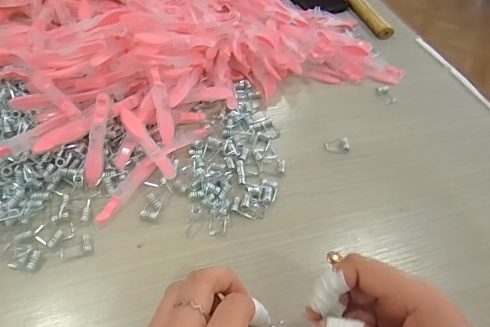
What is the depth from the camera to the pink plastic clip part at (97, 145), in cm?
32.3
